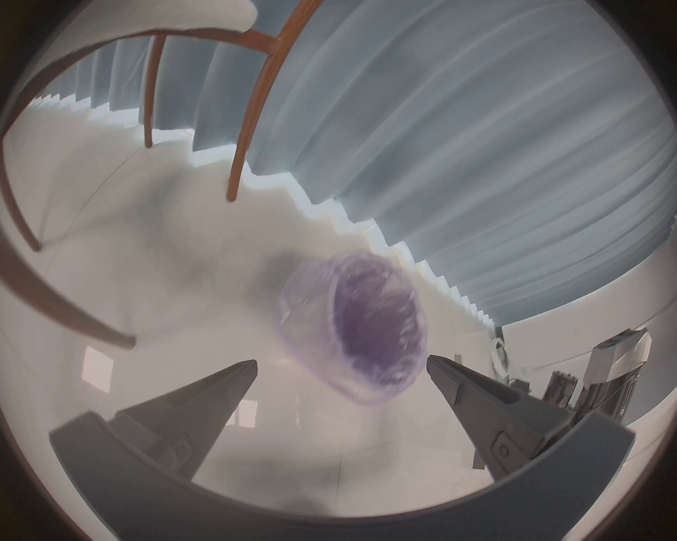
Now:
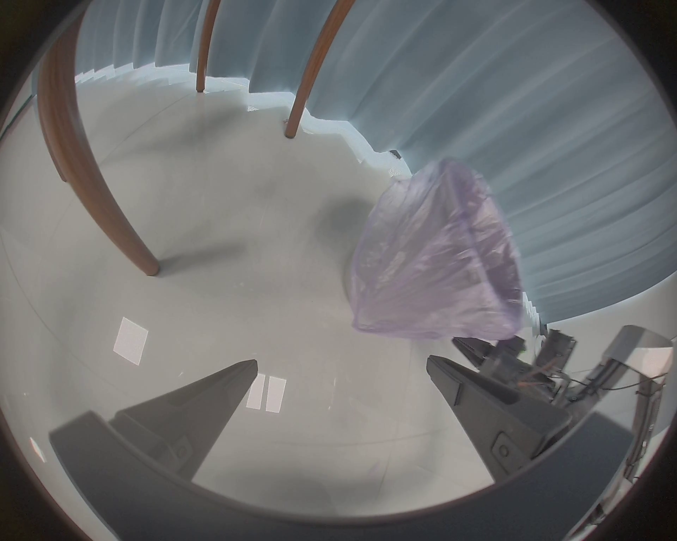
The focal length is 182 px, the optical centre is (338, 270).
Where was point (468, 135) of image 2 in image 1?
[399, 187]
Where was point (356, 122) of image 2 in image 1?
[296, 175]
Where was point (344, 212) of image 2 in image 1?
[280, 272]
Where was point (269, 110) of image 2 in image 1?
[213, 164]
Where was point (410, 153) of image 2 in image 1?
[348, 200]
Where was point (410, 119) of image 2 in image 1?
[344, 175]
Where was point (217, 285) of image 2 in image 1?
[178, 351]
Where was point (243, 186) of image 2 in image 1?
[190, 260]
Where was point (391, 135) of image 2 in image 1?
[327, 190]
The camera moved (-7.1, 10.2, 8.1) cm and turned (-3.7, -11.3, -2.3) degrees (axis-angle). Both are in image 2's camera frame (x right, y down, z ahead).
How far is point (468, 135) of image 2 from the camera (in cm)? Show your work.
Same point in image 1: (399, 187)
Lens distortion: too large to triangulate
Depth by eye ≈ 36.2 cm
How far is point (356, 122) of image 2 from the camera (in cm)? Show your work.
Same point in image 1: (296, 175)
Lens distortion: too large to triangulate
Depth by eye ≈ 47.7 cm
